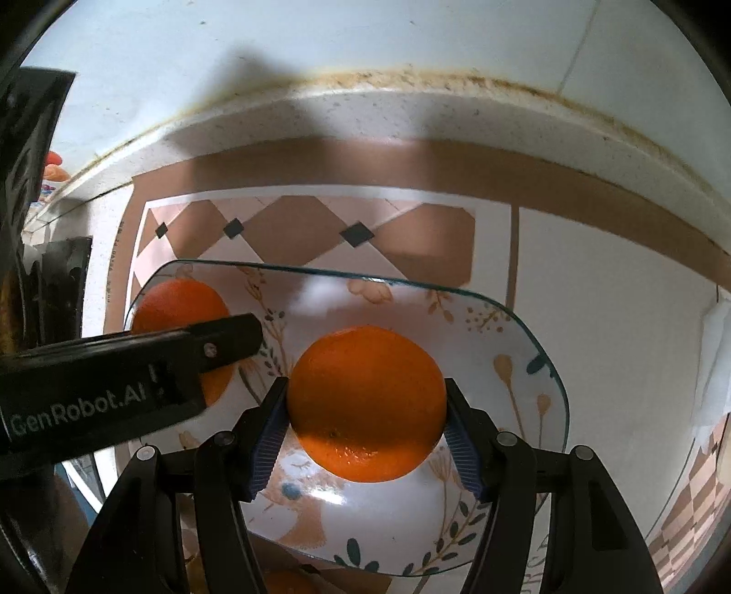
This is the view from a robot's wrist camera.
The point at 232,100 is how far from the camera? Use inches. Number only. 4.7
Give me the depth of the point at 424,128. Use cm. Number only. 12.7
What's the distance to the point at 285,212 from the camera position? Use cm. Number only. 15.5
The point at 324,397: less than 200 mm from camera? yes
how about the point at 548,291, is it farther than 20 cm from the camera no
